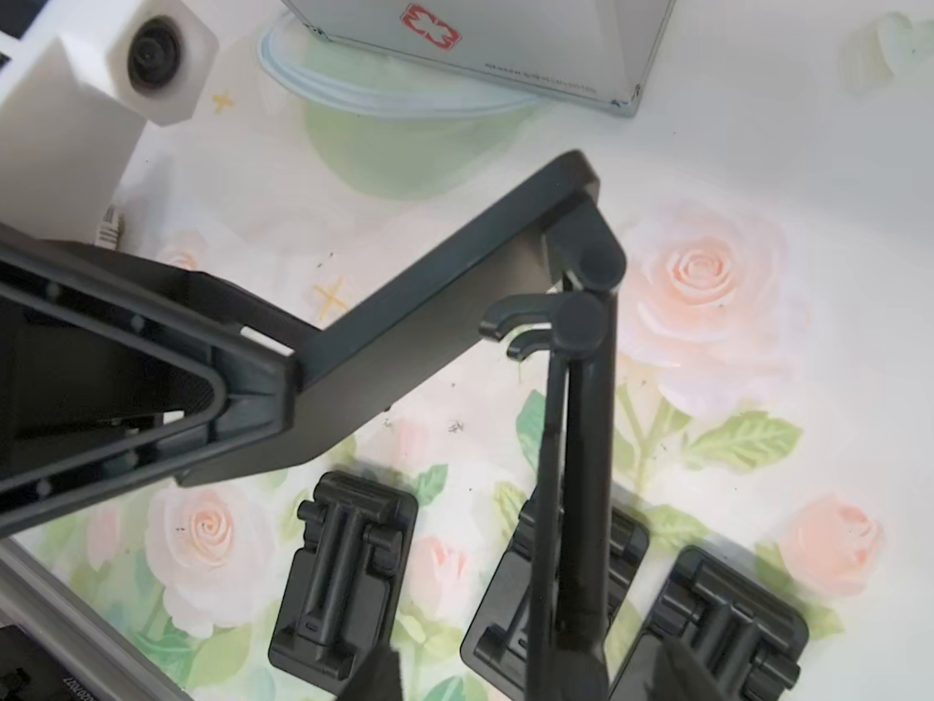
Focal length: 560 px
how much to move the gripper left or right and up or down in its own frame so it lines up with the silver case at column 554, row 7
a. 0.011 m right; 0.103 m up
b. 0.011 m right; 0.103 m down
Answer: a
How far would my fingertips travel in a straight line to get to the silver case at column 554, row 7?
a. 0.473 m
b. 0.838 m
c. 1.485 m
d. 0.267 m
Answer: d
